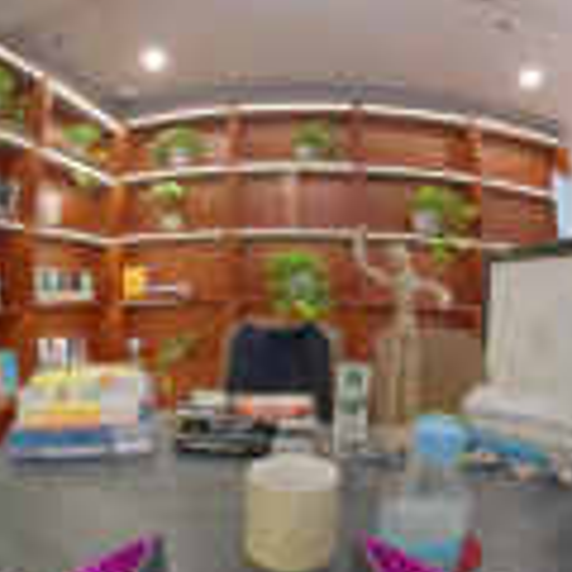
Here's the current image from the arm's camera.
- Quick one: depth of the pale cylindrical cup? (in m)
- About 0.30 m from the camera.
